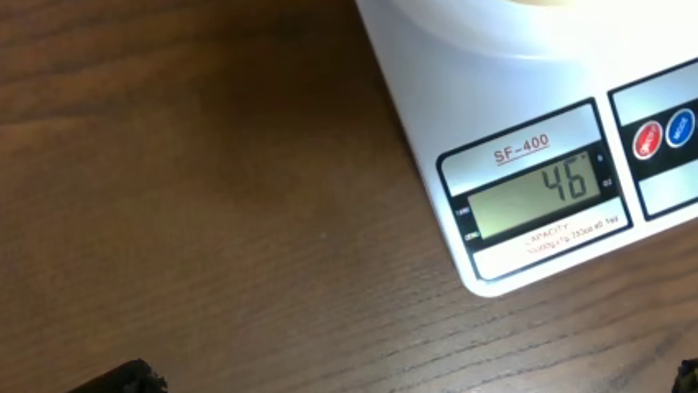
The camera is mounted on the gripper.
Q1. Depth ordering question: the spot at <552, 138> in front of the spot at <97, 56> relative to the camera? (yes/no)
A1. yes

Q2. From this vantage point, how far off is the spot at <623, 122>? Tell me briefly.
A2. 0.199 meters, roughly.

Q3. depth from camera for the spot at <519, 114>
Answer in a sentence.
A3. It's 0.201 meters away.

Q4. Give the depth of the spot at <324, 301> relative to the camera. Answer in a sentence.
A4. The depth is 0.230 meters.

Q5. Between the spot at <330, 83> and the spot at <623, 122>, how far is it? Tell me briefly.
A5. approx 0.121 meters

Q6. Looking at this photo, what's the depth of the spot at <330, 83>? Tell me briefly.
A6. Maybe 0.231 meters.

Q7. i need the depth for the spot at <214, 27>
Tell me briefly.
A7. Looks like 0.235 meters.

